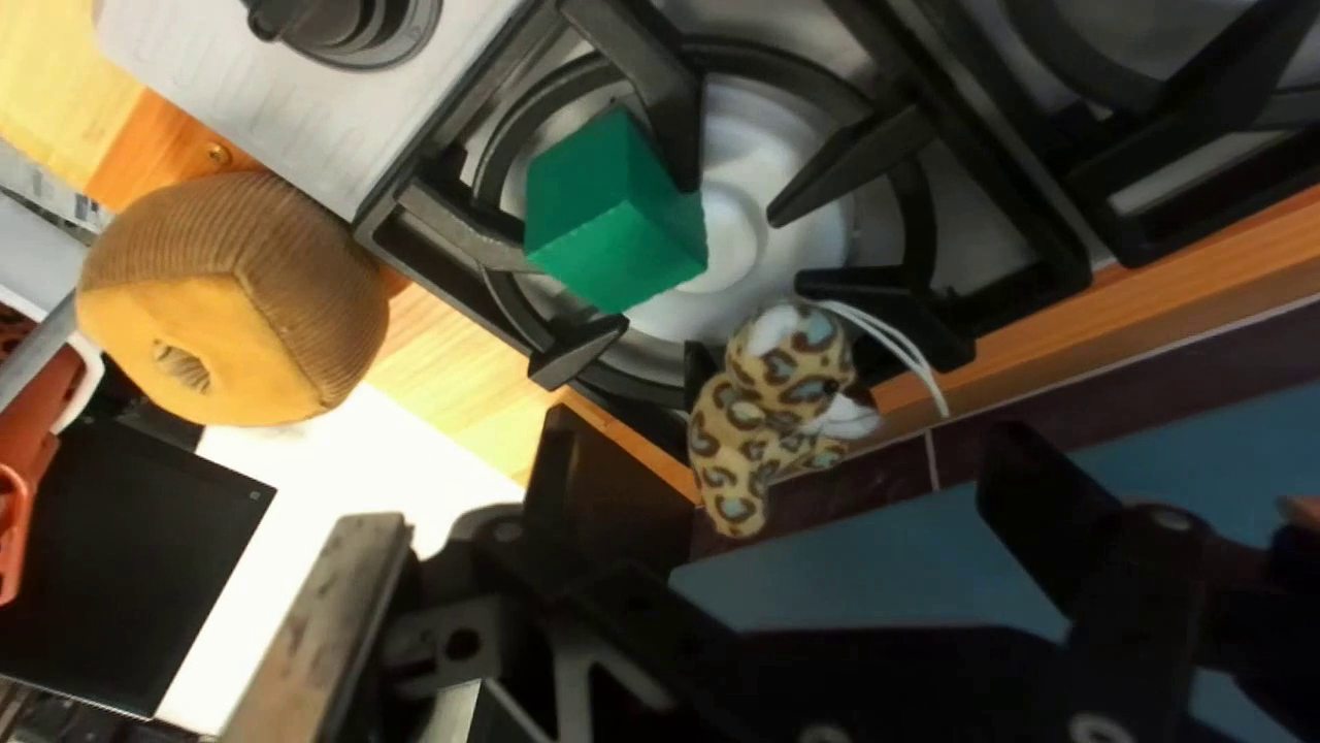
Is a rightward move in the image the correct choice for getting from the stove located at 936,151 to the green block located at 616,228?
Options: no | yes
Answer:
no
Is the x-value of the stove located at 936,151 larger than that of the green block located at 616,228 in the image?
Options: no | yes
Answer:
yes
